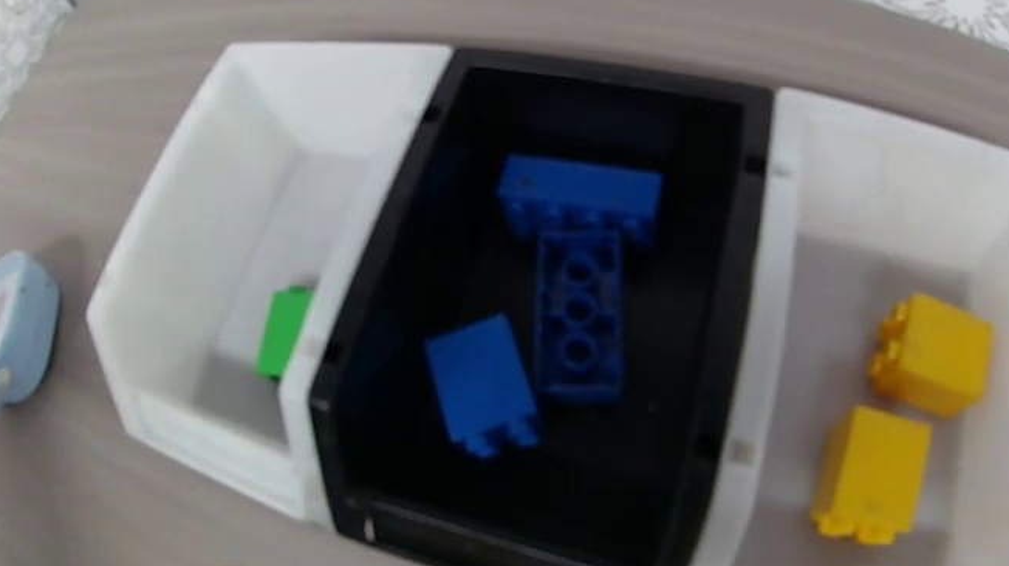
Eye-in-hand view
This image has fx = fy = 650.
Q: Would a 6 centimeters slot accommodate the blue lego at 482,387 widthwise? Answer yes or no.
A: yes
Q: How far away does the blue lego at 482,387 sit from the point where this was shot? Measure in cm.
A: roughly 22.4 centimeters
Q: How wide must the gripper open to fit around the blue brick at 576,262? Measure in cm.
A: roughly 3.2 centimeters
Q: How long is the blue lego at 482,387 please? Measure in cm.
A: roughly 4.5 centimeters
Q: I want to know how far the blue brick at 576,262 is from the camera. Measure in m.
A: roughly 0.251 meters
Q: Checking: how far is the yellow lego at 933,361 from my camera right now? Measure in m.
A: roughly 0.206 meters
